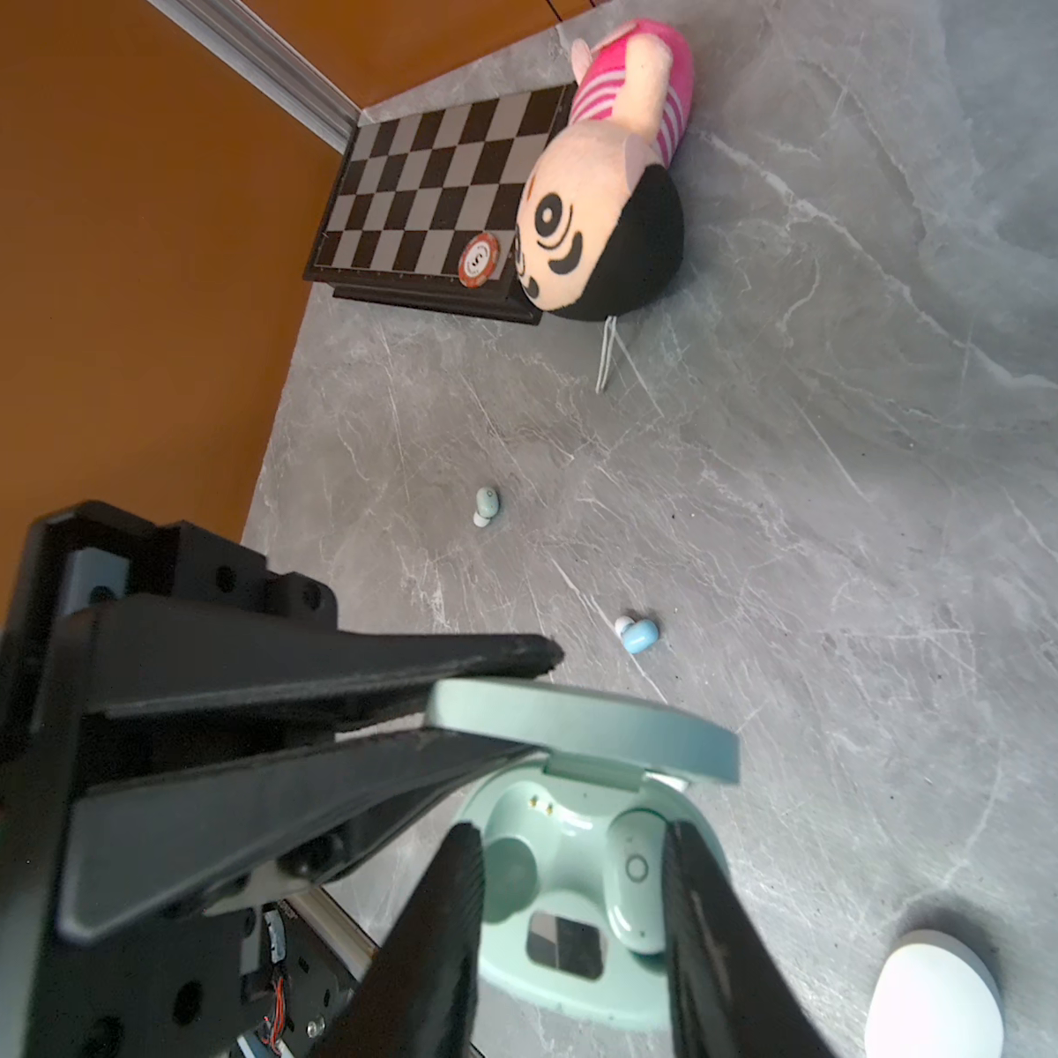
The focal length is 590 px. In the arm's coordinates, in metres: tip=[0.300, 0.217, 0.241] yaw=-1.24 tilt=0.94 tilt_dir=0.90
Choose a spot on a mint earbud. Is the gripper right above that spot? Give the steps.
Mint earbud: pixel (637, 871)
Where the gripper would land: (633, 825)
Offset right in the picture ≈ 0.001 m
Offset up in the picture ≈ -0.007 m
Picture right, in the arm's axes = (cos(yaw), sin(yaw)) = (cos(-1.24), sin(-1.24)) = (0.325, -0.946)
Picture up, in the arm's axes = (-sin(yaw), cos(yaw)) = (0.946, 0.325)
Move = offset right * picture right + offset up * picture up = 0.001 * (0.325, -0.946) + (-0.007) * (0.946, 0.325) = (-0.006, -0.003) m
New position = tip + move = (0.300, 0.217) + (-0.006, -0.003) = (0.294, 0.214) m
Length of the move = sqrt((-0.006)^2 + (-0.003)^2) = 0.007 m
Lined up (within 0.02 m)? 0.007 < 0.02, so yes
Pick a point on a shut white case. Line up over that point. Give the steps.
Shut white case: pixel (935, 994)
Where the gripper would land: (633, 825)
Offset right in the picture ≈ 0.020 m
Offset up in the picture ≈ -0.079 m
Picture right, in the arm's axes = (cos(yaw), sin(yaw)) = (cos(-1.24), sin(-1.24)) = (0.325, -0.946)
Picture up, in the arm's axes = (-sin(yaw), cos(yaw)) = (0.946, 0.325)
Move = offset right * picture right + offset up * picture up = 0.020 * (0.325, -0.946) + (-0.079) * (0.946, 0.325) = (-0.068, -0.045) m
New position = tip + move = (0.300, 0.217) + (-0.068, -0.045) = (0.232, 0.172) m
Length of the move = sqrt((-0.068)^2 + (-0.045)^2) = 0.082 m
Lined up to begin with (within 0.02 m)? 0.082 >= 0.02, so no
